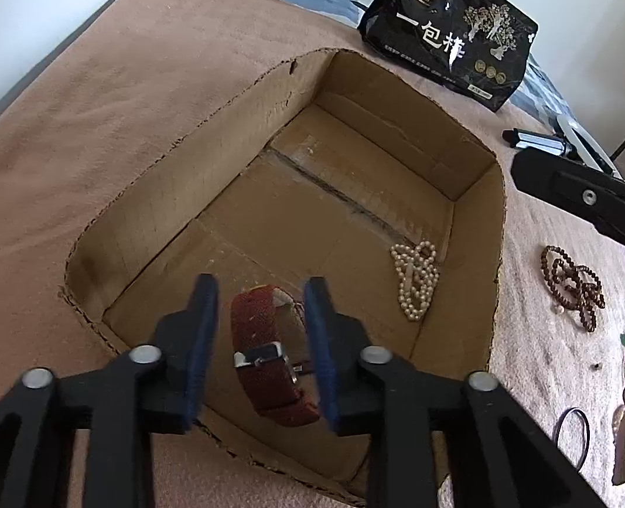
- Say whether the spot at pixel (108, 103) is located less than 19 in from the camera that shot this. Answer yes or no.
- Yes
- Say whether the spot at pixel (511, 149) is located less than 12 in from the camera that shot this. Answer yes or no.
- No
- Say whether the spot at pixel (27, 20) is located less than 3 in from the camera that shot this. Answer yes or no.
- No
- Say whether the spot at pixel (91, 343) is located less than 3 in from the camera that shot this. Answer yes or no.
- No
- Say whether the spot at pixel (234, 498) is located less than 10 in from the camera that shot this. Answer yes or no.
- Yes
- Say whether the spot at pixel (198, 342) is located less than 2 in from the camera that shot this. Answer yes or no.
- No
